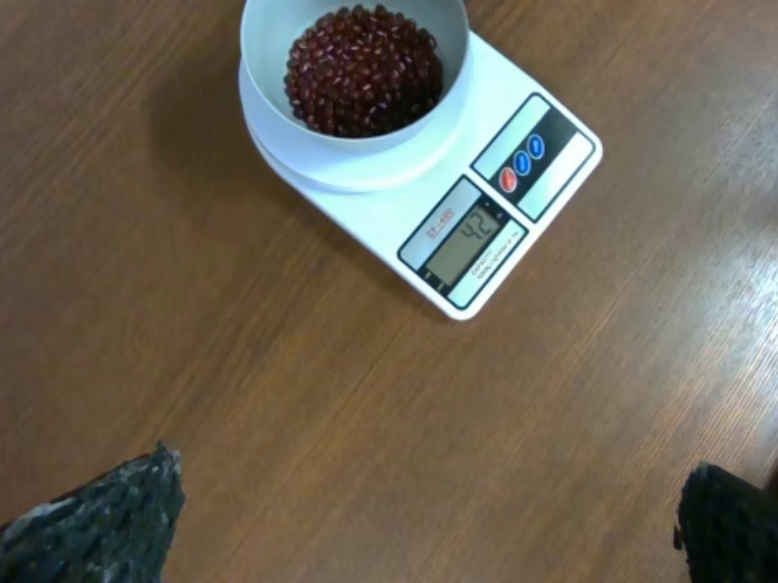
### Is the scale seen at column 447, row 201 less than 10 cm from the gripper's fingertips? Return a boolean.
False

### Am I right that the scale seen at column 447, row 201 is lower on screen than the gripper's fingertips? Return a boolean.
False

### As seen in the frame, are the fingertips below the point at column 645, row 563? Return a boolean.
False

